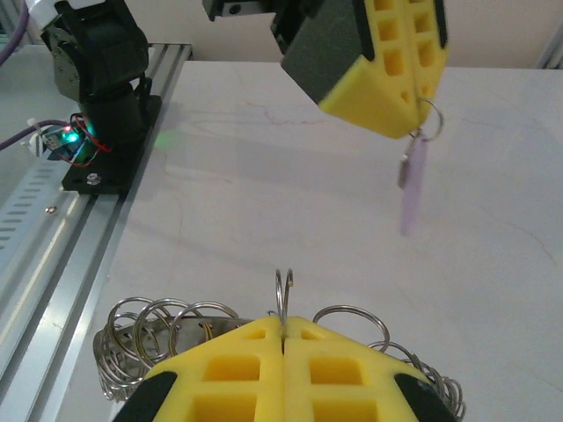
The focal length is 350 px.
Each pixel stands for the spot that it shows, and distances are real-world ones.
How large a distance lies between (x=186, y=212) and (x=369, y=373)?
30.8 cm

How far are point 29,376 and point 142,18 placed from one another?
1.971ft

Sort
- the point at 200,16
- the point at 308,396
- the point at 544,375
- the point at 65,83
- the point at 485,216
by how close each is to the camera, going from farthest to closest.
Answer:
the point at 200,16
the point at 485,216
the point at 65,83
the point at 544,375
the point at 308,396

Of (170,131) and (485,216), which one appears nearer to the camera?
(485,216)

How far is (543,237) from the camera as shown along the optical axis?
1.133ft

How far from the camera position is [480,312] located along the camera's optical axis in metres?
0.284

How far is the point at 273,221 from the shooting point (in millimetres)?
346

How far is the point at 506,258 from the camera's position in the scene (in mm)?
325

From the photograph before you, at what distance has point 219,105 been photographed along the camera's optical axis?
501 mm

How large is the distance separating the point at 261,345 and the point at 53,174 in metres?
0.403

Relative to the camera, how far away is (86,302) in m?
0.278

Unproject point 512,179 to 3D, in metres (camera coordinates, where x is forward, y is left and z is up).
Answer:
(0.408, -0.277, 0.037)

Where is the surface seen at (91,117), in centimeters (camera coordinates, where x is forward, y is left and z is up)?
(37.3, 20.4, 10.2)

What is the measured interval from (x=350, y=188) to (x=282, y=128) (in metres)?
0.138

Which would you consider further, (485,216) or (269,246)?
(485,216)

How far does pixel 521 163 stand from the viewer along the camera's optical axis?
433 millimetres

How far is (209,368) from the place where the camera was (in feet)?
0.223
